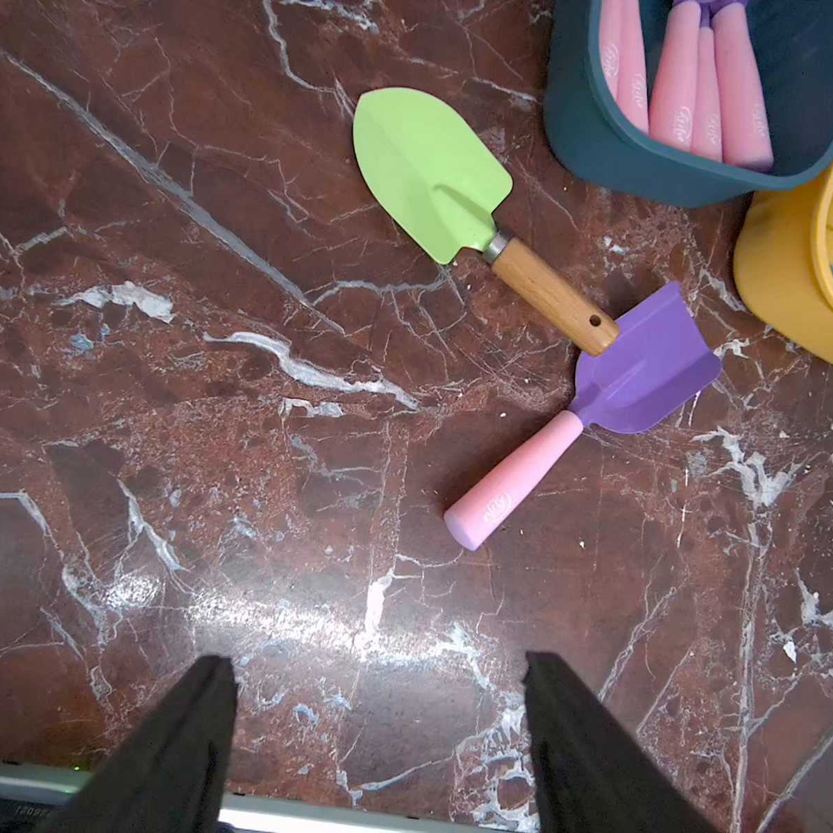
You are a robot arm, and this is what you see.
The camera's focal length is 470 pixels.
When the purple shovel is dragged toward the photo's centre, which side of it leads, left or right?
left
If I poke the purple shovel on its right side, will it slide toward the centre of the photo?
yes
